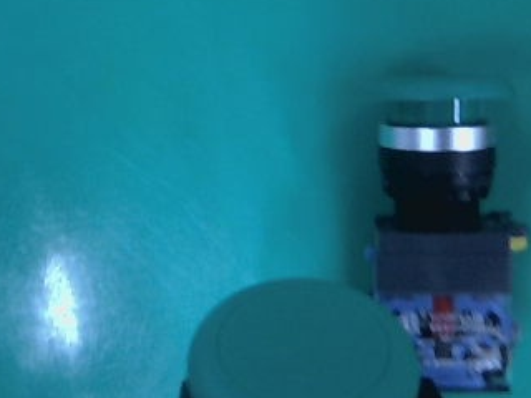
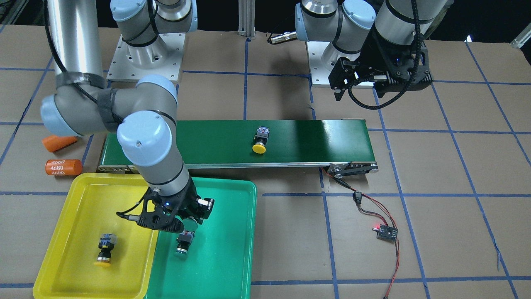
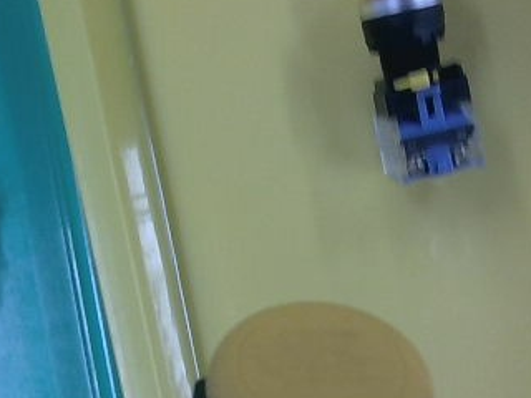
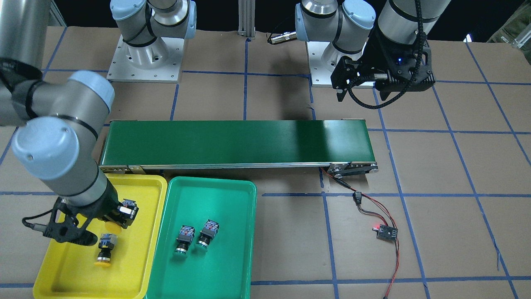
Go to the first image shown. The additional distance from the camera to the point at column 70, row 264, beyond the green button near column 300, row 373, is 9.9 cm.
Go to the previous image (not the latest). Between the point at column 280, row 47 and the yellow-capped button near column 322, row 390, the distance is 18.0 cm.
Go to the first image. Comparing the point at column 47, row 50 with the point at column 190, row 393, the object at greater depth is the point at column 47, row 50.
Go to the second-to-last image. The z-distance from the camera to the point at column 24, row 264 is 29.7 cm.
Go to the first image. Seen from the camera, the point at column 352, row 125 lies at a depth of 22.1 cm.
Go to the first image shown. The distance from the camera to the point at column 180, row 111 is 22.6 cm.
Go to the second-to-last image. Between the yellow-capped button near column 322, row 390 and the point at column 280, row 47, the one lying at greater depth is the point at column 280, row 47.
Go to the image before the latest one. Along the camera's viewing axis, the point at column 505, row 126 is 29.9 cm out.
